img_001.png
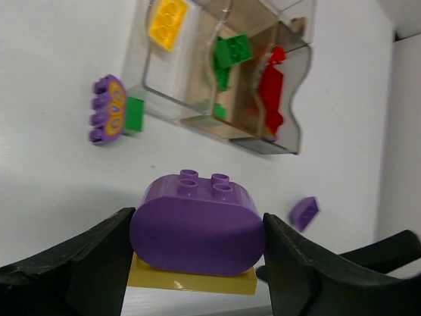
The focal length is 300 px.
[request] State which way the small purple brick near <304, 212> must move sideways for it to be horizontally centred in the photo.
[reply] left
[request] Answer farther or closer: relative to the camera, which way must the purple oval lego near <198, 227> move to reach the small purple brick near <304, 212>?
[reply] farther
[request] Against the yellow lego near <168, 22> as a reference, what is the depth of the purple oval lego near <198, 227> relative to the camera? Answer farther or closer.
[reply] closer
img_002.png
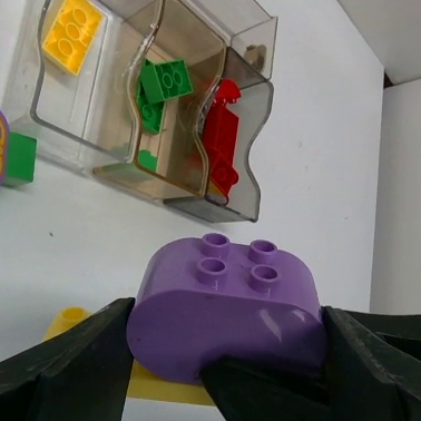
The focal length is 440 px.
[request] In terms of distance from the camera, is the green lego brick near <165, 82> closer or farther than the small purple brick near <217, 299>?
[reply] farther
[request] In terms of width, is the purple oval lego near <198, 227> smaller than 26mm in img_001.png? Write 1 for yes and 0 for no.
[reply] 0
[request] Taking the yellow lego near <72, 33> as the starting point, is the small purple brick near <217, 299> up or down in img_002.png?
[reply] down
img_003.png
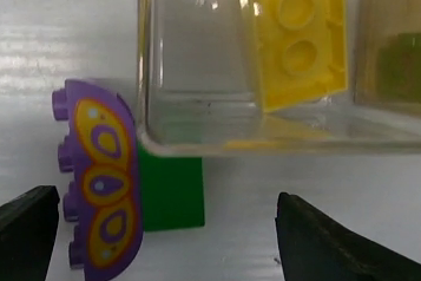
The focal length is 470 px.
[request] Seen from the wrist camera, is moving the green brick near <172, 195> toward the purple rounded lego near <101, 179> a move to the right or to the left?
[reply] left
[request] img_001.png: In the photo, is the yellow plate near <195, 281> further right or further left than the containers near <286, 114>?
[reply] left
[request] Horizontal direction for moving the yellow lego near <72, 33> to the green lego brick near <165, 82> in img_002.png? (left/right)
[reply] right
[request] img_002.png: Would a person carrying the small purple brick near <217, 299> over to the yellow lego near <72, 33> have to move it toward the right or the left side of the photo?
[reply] left
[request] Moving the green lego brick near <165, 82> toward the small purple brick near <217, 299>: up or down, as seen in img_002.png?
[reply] down
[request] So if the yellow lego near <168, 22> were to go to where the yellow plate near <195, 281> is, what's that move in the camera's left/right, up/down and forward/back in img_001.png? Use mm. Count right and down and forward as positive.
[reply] (38, 220, -178)
